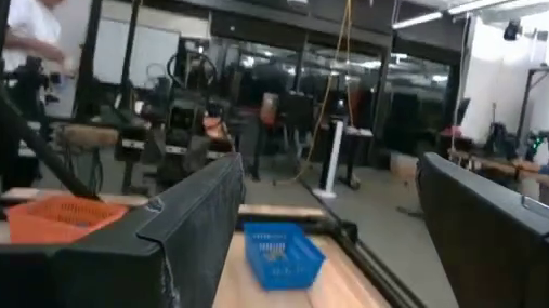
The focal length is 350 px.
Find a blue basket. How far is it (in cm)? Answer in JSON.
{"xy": [276, 249], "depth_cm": 70.7}
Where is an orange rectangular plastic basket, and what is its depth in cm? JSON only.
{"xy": [64, 212], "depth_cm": 66.6}
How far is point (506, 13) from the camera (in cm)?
459.6
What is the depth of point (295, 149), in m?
4.401
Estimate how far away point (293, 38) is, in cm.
474.5
